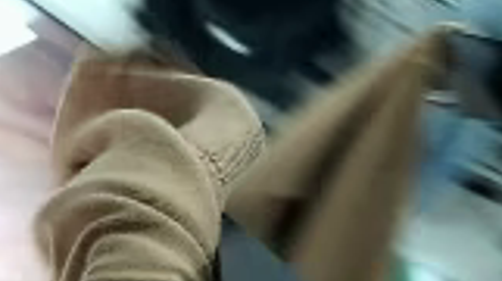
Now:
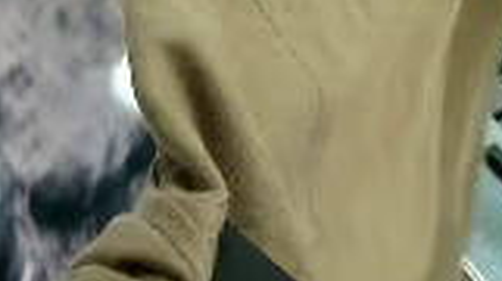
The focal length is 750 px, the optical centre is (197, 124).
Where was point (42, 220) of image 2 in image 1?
out of view
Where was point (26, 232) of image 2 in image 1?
out of view
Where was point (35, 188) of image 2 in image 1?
out of view
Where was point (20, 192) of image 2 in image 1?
out of view
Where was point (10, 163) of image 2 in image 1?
out of view
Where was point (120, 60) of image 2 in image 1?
out of view
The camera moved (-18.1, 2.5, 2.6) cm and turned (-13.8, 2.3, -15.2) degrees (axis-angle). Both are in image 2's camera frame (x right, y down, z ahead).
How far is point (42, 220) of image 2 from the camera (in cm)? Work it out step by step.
Same point in image 1: out of view, so can't triangulate
Estimated depth ≈ 62.7 cm
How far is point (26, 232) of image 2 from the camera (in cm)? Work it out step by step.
Same point in image 1: out of view, so can't triangulate
Estimated depth ≈ 61.5 cm
